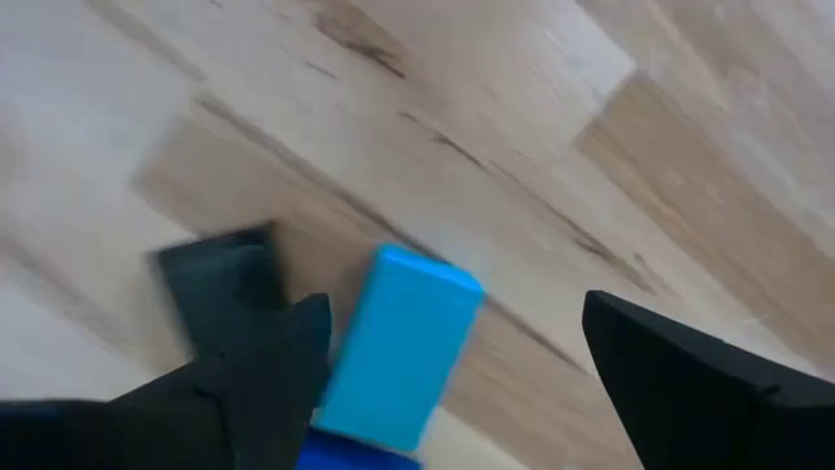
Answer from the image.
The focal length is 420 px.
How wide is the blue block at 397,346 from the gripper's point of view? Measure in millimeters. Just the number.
35
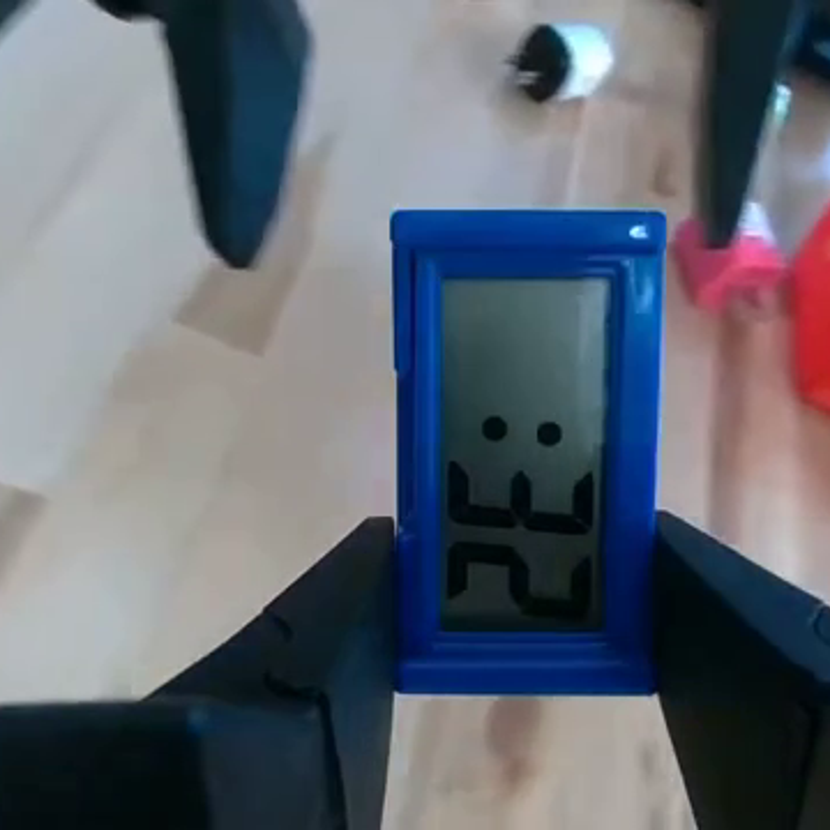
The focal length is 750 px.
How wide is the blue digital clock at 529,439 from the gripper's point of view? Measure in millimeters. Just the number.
33
